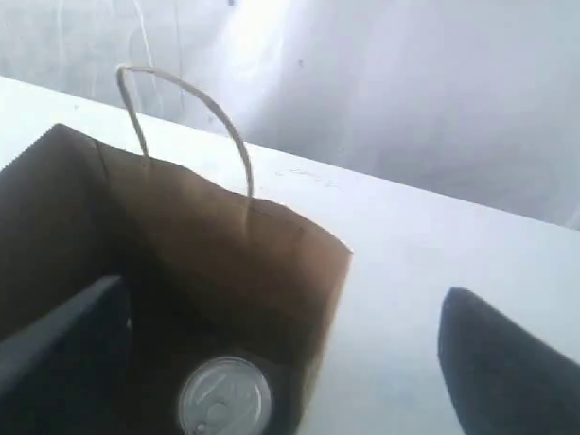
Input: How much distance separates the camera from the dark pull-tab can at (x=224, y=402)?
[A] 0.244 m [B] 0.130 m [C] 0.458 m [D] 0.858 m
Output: [C]
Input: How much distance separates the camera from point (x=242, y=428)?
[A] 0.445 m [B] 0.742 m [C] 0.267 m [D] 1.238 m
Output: [A]
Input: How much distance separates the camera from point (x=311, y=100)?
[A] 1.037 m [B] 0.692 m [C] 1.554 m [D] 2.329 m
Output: [B]
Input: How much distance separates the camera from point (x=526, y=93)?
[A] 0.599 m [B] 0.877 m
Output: [A]
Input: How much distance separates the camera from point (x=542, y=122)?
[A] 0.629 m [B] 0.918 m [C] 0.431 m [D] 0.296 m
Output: [A]
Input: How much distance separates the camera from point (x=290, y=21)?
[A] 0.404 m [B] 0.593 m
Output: [B]
